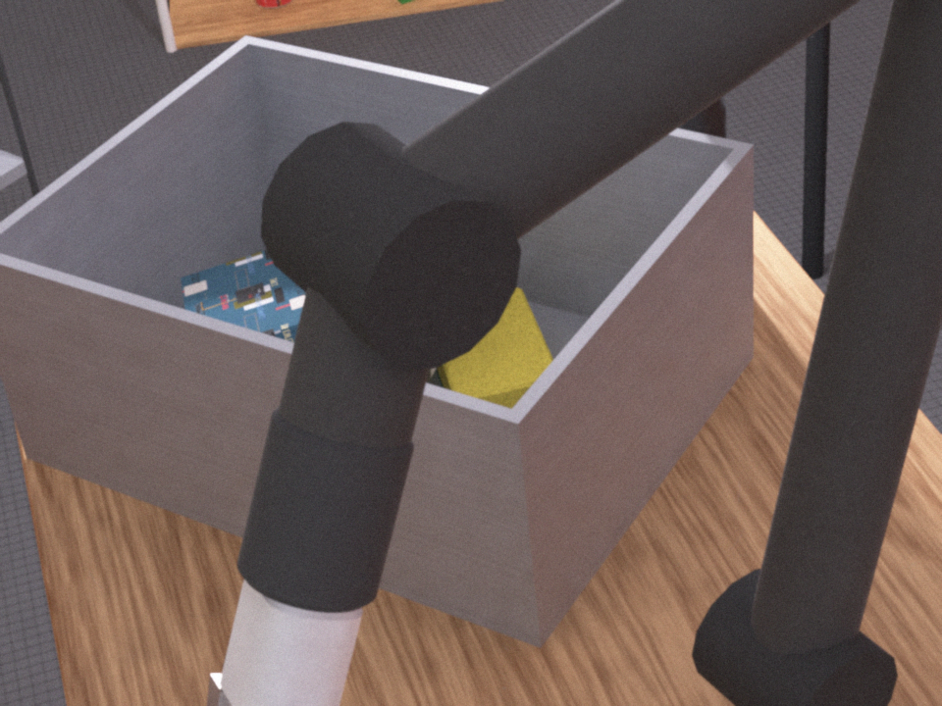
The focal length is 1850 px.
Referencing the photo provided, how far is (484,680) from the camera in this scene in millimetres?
1056

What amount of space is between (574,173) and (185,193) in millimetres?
700

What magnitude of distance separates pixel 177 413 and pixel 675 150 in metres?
0.358

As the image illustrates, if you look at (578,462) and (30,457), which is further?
(30,457)

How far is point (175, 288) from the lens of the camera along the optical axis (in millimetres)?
1334

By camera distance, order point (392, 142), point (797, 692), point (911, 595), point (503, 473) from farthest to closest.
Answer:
point (911, 595) > point (503, 473) > point (797, 692) > point (392, 142)

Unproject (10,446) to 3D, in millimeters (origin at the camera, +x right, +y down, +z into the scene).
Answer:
(-565, 115, 2268)

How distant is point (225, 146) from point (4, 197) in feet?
4.874

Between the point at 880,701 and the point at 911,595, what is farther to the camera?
the point at 911,595

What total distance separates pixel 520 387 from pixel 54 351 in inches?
11.73

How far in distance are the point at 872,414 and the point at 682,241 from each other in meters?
0.325

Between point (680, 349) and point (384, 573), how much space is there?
22.9 centimetres

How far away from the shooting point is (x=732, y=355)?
122.9cm

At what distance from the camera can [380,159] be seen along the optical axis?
0.658 meters

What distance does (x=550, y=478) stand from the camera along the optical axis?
3.356ft

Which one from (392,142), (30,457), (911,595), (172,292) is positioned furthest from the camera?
(172,292)

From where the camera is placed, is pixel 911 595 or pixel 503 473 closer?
pixel 503 473

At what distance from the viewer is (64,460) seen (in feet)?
4.034

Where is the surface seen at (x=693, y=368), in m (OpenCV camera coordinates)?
(0.141, 0.010, 1.172)

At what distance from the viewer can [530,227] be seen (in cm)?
67.4

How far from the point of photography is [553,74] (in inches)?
25.91

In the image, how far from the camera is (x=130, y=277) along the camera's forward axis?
128.7cm

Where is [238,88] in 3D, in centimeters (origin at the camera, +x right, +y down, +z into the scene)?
(-16.8, -19.2, 134.0)
